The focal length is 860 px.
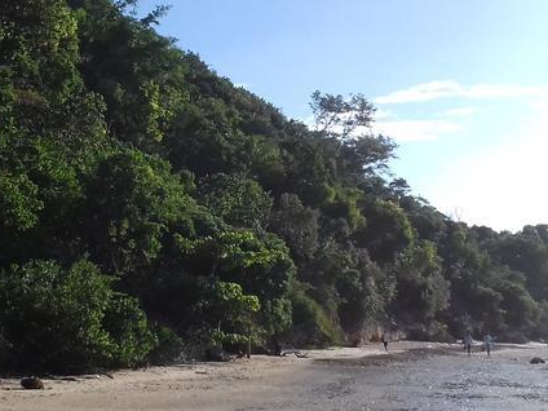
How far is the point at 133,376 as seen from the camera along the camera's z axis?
1995cm

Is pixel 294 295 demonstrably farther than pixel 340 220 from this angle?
No

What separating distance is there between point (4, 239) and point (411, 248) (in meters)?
45.5

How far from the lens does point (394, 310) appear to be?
60.2m

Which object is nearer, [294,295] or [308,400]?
[308,400]

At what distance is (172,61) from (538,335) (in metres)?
53.5

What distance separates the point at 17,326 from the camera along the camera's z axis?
18.8 m

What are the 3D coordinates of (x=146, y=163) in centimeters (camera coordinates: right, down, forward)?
(-397, -131, 2664)

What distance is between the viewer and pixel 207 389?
18.0 meters

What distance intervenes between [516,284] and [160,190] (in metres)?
57.6

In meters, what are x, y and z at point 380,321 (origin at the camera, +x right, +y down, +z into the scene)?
(6.55, 7.18, 54.22)

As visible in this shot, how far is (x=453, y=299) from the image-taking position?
7201cm

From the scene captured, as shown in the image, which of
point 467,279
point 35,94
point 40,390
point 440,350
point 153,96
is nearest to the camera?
point 40,390

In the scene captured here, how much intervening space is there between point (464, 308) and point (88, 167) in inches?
2086

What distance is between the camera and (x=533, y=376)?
28.1 meters

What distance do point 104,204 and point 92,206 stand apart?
33 cm

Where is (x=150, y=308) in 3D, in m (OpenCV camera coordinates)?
(-3.81, 3.16, 26.35)

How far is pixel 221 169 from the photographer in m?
44.4

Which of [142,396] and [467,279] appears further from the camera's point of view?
[467,279]

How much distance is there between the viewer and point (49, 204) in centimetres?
2276

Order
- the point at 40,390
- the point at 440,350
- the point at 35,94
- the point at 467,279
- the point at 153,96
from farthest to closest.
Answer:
the point at 467,279 > the point at 440,350 > the point at 153,96 > the point at 35,94 > the point at 40,390

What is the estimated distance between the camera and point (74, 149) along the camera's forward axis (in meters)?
26.9

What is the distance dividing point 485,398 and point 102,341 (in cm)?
844
